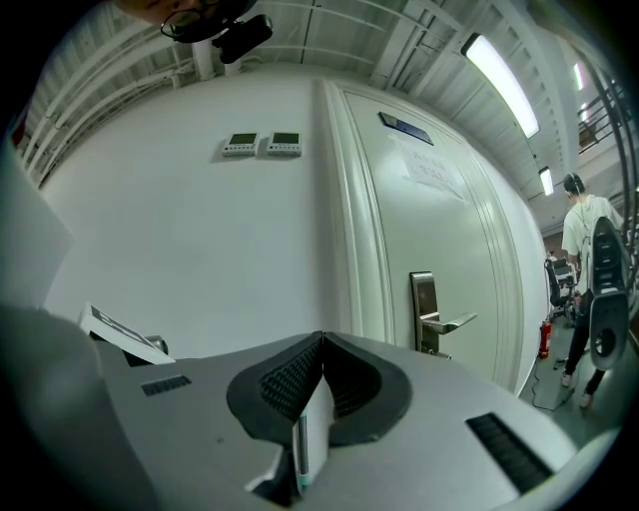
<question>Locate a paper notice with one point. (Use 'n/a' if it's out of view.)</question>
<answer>(x=431, y=167)</answer>
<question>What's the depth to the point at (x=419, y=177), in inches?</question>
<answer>Estimated at 16.3 inches.</answer>
